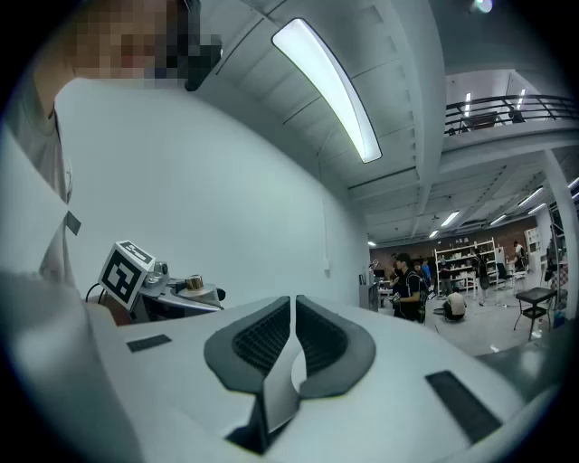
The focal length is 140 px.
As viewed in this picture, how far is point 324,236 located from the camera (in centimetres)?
128.6

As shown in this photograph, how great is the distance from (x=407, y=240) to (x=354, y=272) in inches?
177.17

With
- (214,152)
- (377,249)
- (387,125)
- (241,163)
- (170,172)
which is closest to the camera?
(170,172)

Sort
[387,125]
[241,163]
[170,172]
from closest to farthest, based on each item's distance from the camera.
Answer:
[170,172], [241,163], [387,125]

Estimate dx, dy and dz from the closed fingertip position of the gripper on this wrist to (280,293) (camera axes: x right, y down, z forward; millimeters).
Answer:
(-59, 333, 685)

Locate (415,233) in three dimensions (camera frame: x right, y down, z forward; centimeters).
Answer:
(447.9, 12.3, 395.6)

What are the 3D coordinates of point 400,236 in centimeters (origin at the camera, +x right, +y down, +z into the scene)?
(432.4, 24.3, 462.3)

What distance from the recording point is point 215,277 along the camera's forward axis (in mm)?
539

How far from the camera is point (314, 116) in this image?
1.020m

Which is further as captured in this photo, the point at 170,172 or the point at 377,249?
the point at 377,249

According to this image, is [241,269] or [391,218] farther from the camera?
[391,218]

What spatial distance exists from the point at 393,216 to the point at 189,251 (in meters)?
3.998

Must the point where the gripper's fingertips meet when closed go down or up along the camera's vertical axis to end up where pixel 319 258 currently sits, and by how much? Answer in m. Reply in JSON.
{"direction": "down", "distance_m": 0.191}

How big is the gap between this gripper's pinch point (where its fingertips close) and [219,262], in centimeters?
56.4

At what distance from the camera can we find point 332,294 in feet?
4.095

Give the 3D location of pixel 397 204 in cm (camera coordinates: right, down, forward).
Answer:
(228.0, -55.2, 249.9)

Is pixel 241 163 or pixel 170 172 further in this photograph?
pixel 241 163

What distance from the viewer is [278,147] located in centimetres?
100.0

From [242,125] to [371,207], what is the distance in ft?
9.352

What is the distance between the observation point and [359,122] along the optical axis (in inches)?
29.84

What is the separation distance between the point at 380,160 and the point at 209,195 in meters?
1.879

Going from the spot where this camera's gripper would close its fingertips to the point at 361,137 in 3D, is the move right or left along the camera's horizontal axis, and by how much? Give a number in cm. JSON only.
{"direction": "right", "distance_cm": 54.6}

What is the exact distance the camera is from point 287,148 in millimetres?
1089

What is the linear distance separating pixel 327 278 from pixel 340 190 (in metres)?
1.276

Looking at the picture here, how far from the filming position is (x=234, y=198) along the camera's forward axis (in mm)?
671

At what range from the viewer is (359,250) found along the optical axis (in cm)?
211.3

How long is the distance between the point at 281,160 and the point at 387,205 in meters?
2.654
